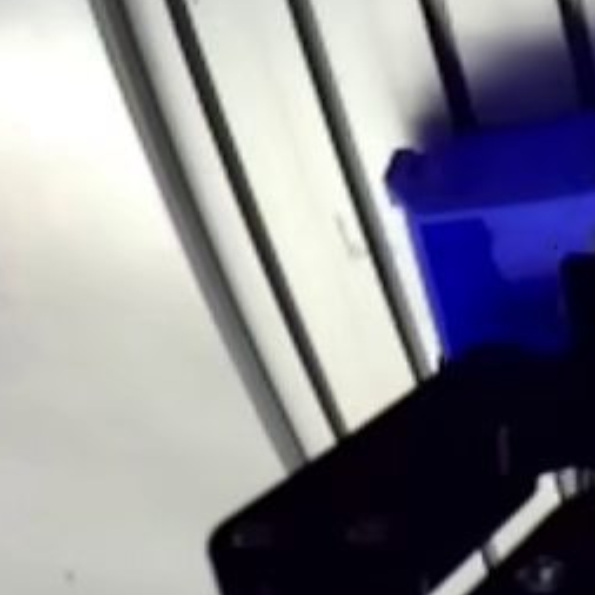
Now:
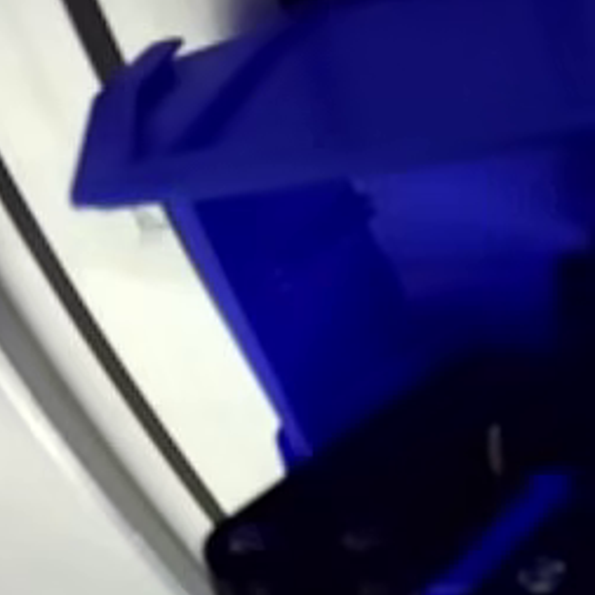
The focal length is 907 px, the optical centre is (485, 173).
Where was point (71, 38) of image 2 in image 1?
[328, 145]
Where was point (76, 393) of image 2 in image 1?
[269, 369]
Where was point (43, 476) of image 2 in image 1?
[232, 430]
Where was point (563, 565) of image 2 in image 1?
on the gripper
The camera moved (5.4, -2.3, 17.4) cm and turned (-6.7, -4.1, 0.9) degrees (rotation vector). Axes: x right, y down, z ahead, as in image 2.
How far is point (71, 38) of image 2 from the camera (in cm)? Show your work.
In image 1: (328, 145)
Lens distortion: too large to triangulate
Depth by eye ≈ 18.4 cm
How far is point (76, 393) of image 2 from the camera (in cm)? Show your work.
In image 1: (269, 369)
Lens distortion: too large to triangulate
Depth by eye ≈ 25.0 cm
